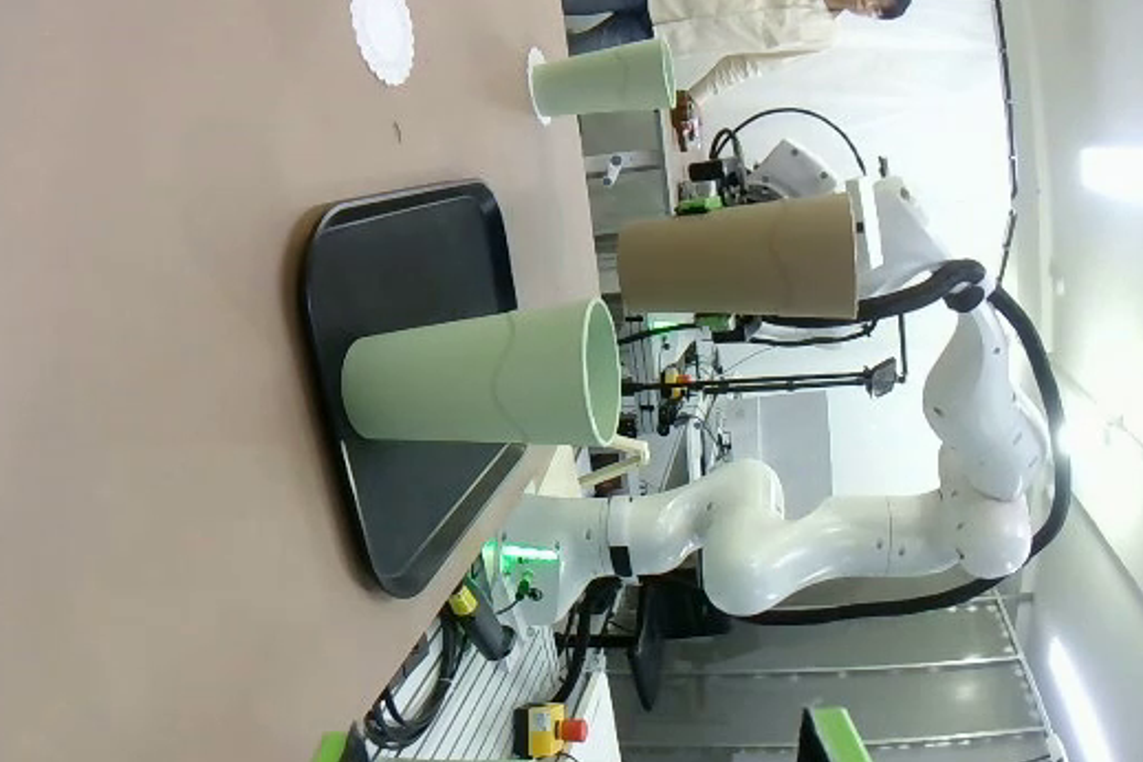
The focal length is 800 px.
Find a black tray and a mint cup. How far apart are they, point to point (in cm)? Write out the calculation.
Black tray: pixel (406, 260), depth ≈ 56.1 cm
Mint cup: pixel (531, 377), depth ≈ 41.7 cm
Offset in the image plane ≈ 14.7 cm
Depth offset = 56.1 - 41.7 = 14.4 cm
Straight-line distance = √(offset in the image plane² + depth offset²) = √(14.7² + 14.4²) = 20.6 cm
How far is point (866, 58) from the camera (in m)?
2.83
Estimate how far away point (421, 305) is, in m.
0.58
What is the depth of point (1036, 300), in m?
3.44
